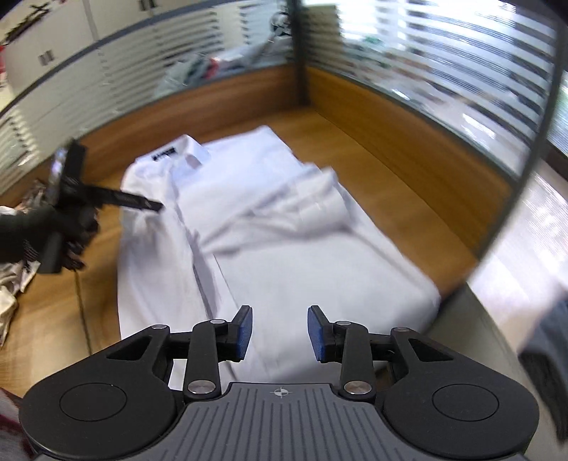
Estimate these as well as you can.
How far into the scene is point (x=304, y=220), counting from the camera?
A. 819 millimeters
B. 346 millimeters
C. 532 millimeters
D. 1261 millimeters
B. 346 millimeters
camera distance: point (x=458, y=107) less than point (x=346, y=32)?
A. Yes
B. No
A. Yes
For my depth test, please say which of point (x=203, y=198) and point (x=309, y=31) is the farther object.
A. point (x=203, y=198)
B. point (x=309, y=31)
B. point (x=309, y=31)
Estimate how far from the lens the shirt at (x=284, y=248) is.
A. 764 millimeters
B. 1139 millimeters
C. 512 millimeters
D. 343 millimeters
D. 343 millimeters
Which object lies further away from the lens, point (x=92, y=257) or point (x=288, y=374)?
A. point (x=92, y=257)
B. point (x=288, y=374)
A. point (x=92, y=257)
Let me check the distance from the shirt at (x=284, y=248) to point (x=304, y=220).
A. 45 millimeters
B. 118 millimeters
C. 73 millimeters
A. 45 millimeters
